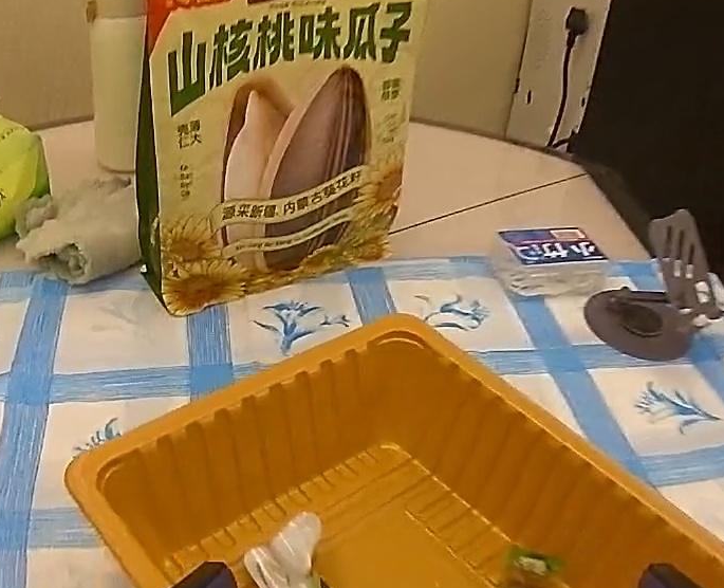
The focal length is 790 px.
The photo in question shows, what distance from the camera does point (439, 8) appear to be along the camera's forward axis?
118.0 centimetres

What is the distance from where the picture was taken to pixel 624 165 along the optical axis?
3.305 feet

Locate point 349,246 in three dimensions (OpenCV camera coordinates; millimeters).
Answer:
(-10, -36, 596)

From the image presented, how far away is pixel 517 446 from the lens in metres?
0.392

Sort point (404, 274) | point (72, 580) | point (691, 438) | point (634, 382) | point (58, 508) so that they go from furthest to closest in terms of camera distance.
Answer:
point (404, 274)
point (634, 382)
point (691, 438)
point (58, 508)
point (72, 580)

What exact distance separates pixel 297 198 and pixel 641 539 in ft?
1.053

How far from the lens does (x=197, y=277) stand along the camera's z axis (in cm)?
53.6

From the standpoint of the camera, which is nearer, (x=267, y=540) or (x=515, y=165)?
(x=267, y=540)

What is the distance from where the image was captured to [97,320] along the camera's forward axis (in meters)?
0.528

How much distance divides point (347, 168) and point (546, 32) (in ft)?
2.275

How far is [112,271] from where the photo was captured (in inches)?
22.27

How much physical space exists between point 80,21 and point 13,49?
123mm

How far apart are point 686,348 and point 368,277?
0.811ft

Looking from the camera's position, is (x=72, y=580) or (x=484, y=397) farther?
(x=484, y=397)

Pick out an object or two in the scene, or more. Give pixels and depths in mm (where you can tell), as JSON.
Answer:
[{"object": "big sunflower-seed bag", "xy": [281, 128], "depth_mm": 504}, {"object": "grey phone stand", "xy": [662, 297]}, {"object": "orange plastic tray", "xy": [207, 445], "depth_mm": 372}, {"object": "white bottle", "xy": [117, 65], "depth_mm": 649}, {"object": "green candy", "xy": [526, 583], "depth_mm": 363}]

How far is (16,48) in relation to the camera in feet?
3.703

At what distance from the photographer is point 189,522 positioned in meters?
0.374

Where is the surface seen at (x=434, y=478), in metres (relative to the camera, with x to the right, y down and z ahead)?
(0.040, 0.103, 0.432)
